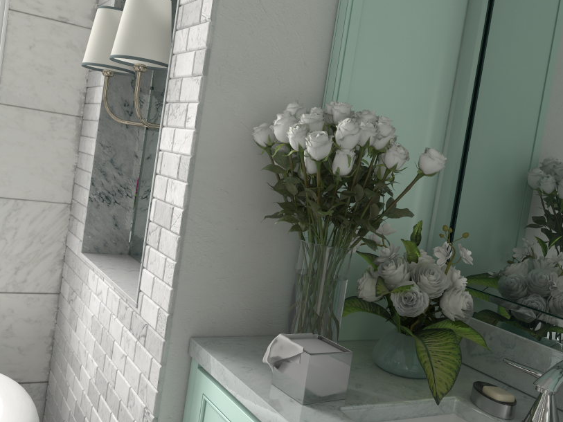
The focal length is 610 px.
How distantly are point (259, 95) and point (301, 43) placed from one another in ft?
0.62

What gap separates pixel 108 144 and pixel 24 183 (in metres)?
0.42

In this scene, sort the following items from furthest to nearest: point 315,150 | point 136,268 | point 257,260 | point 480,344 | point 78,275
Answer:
point 78,275 → point 136,268 → point 257,260 → point 480,344 → point 315,150

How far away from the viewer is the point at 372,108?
1.70 meters

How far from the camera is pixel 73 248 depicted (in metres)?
2.47

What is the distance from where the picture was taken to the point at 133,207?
241 cm

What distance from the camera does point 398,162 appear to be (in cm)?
134

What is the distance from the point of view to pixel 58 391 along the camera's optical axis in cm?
245

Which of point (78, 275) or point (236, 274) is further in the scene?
point (78, 275)

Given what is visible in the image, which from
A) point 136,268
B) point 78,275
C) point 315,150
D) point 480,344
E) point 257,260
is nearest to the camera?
point 315,150

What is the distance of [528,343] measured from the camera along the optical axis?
1556 mm

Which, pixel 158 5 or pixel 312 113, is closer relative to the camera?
pixel 312 113

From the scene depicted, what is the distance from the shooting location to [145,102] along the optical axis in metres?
2.37

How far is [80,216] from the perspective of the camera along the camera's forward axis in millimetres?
2408

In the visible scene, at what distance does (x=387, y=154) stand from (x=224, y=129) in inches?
17.1

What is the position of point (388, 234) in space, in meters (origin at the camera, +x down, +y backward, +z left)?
(0.06, -1.63, -0.28)

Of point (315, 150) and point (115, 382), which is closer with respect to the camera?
point (315, 150)

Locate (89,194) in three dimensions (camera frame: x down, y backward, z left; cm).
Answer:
(-6, -232, 73)

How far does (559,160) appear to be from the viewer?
1.54m

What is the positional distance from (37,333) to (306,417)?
68.6 inches

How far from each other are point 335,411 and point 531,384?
0.59 metres

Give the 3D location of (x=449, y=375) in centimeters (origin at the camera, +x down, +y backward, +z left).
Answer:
(36, -138, -37)

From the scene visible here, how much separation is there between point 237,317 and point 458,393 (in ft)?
1.92
